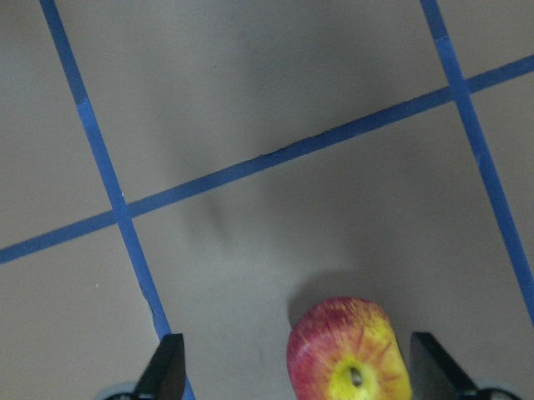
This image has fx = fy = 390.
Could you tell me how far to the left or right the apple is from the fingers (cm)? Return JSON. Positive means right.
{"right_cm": 2.6}

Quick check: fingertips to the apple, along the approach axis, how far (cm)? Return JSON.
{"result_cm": 3.3}

